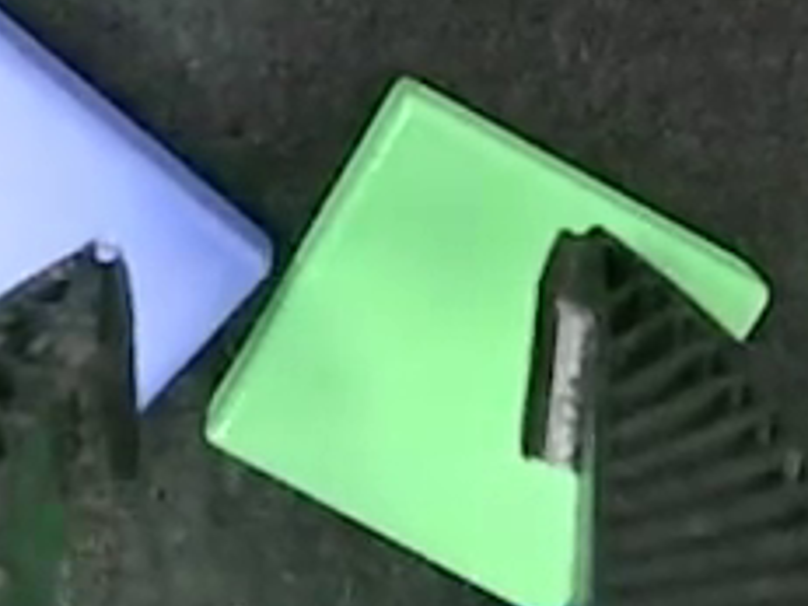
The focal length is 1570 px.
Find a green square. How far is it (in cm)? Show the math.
Location: (372, 394)
Opposite edges: (388, 537), (587, 175)
Apparent size = √((587 − 388)² + (537 − 175)²) = 413 px
Physical size ≈ 3.6 cm
Depth = focal length × physical size ÷ apparent size = 1570 × 3.6 ÷ 413 = 13.7 cm
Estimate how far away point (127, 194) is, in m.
0.131
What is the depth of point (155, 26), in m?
0.137
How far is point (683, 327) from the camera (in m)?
0.114
